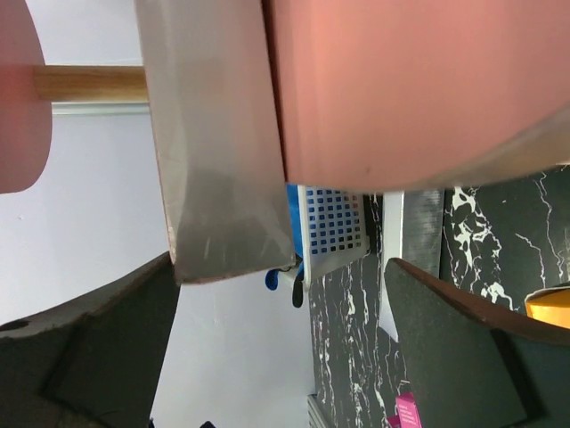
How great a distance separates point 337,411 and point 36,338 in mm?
722

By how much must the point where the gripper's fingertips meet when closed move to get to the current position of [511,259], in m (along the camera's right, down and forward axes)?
(0.170, 0.012, 0.111)

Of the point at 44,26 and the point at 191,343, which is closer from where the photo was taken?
the point at 44,26

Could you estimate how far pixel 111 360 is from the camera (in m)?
0.087

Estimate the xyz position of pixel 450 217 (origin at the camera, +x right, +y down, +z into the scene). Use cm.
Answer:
(15.0, -0.1, 32.2)

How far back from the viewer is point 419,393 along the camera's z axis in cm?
11.1

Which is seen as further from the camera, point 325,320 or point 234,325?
point 234,325

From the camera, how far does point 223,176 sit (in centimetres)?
10.7

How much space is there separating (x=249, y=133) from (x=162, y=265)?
5.8 cm

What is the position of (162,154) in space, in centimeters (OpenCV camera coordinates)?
(-3.8, -1.9, 10.4)

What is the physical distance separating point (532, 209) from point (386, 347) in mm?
286

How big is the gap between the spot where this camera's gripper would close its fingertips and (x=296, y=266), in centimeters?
36.5

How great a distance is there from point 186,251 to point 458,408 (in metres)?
0.086

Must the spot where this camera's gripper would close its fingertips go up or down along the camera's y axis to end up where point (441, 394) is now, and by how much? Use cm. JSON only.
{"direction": "down", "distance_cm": 2.9}

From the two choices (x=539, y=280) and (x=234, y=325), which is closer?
(x=539, y=280)

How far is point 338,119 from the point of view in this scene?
69mm

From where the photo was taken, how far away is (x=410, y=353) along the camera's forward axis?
0.120 metres

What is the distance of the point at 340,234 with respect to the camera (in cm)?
45.0

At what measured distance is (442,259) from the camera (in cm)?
33.7

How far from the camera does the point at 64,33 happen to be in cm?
50.8

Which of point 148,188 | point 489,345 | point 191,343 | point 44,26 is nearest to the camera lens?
point 489,345

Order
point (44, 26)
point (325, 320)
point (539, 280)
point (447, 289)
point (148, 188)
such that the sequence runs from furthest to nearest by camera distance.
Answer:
1. point (148, 188)
2. point (325, 320)
3. point (44, 26)
4. point (539, 280)
5. point (447, 289)

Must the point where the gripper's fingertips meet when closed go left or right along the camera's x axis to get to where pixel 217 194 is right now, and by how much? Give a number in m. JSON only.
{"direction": "left", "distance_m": 0.020}

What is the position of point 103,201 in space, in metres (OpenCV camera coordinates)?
(-0.394, -0.036, 0.738)

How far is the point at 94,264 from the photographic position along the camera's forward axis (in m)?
0.745

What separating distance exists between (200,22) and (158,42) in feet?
0.045

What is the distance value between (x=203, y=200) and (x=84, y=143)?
74.5 centimetres
